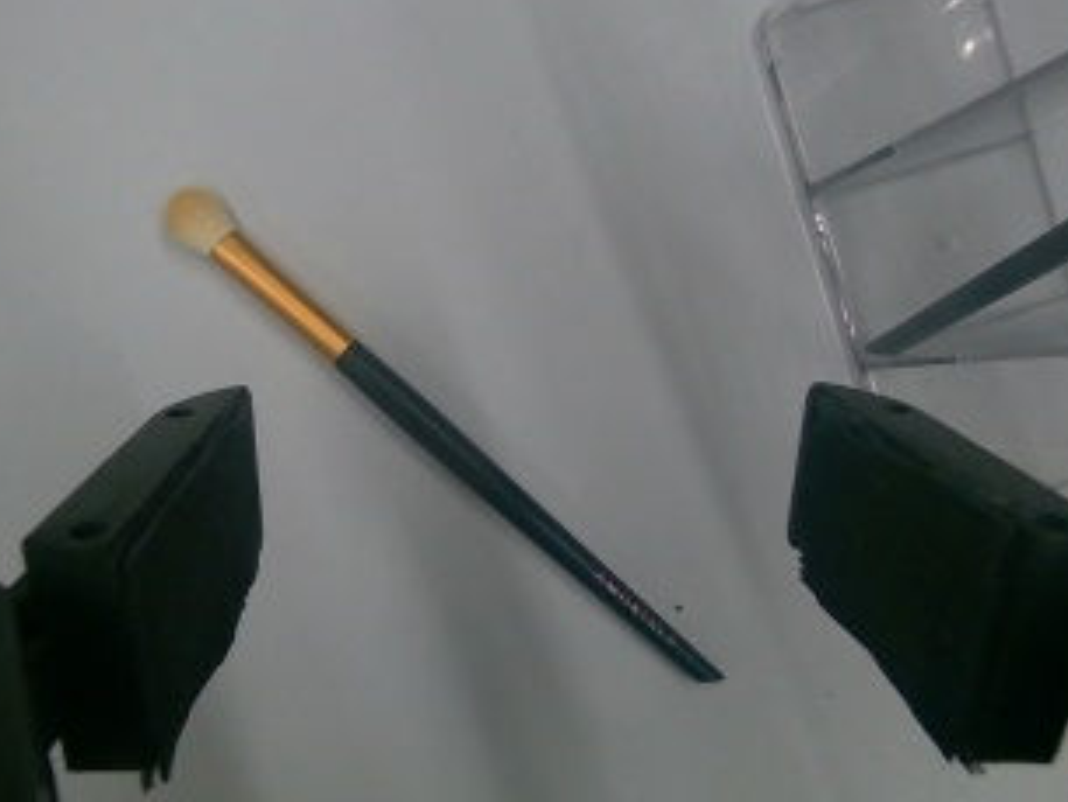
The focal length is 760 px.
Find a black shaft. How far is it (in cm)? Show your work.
Location: (376, 379)
Endpoints: (344, 351), (713, 679)
Apparent span = sqrt((713 - 344)^2 + (679 - 351)^2) = 494 px
True span ≈ 10.8 cm
Distance = focal length * true span / apparent span = 760 * 10.8 / 494 = 16.6 cm
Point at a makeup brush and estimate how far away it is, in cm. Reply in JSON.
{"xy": [197, 218], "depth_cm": 15.6}
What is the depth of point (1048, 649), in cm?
6.4
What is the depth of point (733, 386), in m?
0.17
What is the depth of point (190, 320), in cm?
16.3
